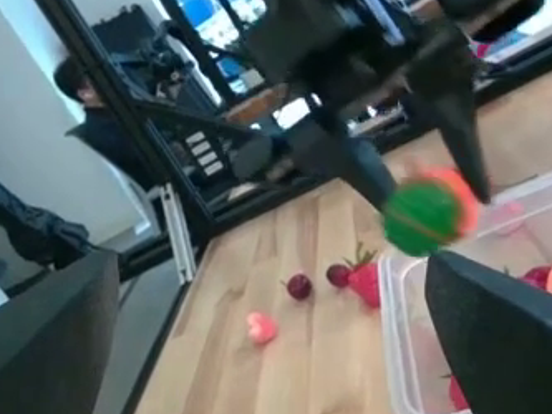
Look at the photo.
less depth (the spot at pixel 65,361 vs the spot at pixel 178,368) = spot at pixel 65,361
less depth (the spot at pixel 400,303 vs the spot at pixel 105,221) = spot at pixel 400,303
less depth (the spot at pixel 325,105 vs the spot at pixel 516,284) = spot at pixel 516,284
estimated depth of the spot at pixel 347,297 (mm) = 488
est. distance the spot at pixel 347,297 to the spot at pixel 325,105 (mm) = 242
